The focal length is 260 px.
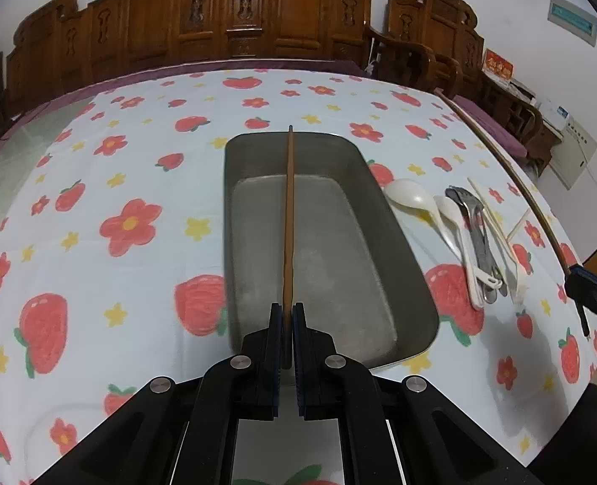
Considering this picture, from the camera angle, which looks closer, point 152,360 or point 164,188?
point 152,360

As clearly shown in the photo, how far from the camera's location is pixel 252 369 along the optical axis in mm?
76

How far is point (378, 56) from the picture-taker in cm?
87.9

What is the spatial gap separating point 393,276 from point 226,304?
126mm

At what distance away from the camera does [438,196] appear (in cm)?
28.5

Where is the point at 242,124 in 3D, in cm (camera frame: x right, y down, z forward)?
(-7.7, -16.7, 33.3)

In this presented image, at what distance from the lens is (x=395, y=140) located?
0.361 metres

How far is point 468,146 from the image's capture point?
1.378 feet

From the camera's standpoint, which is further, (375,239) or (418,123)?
(418,123)

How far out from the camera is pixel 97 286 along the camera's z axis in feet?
0.552

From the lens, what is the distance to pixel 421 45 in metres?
0.591

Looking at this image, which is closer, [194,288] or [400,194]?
[194,288]

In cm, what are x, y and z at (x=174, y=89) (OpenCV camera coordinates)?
(-24.4, -30.8, 41.0)

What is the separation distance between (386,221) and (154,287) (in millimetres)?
187

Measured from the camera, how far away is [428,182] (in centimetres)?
30.7

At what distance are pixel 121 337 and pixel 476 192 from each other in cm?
45.9

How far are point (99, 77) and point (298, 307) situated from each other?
4.758ft
